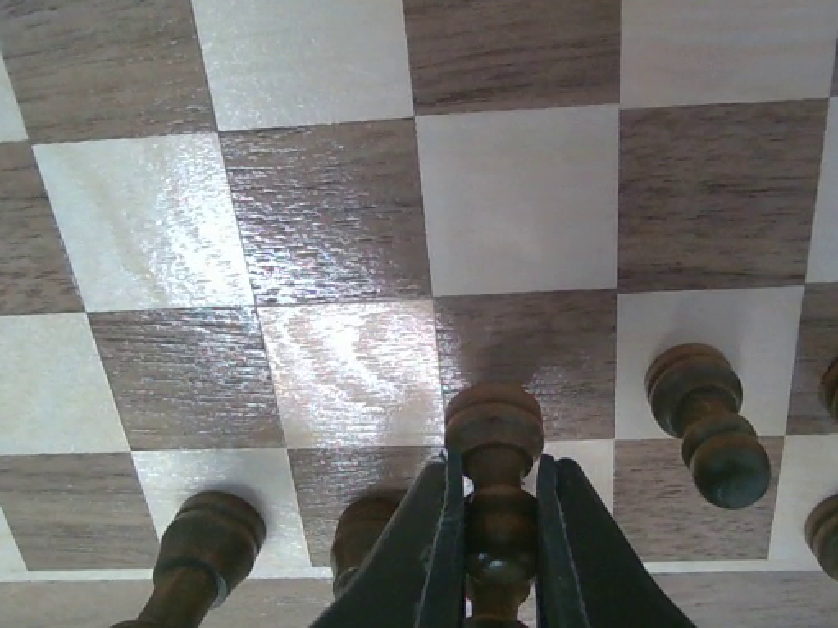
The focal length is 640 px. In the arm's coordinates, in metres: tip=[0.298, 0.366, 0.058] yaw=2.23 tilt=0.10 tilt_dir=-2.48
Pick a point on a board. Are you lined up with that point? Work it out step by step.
Board: pixel (520, 186)
Going straight down, the gripper lands at: (499, 492)
Gap right in the picture ≈ 0.004 m
Gap up in the picture ≈ 0.043 m
Picture right, in the arm's axes = (cos(yaw), sin(yaw)) = (cos(2.23), sin(2.23)) = (-0.612, 0.790)
Picture up, in the arm's axes = (-sin(yaw), cos(yaw)) = (-0.790, -0.612)
Move = gap right × picture right + gap up × picture up = 0.004 × (-0.612, 0.790) + 0.043 × (-0.790, -0.612) = (-0.036, -0.023) m
New position = tip + move = (0.298, 0.366) + (-0.036, -0.023) = (0.262, 0.343) m
Distance to move = √((-0.036)² + (-0.023)²) = 0.043 m
Lined up (within 0.02 m)? 0.043 ≥ 0.02, so no
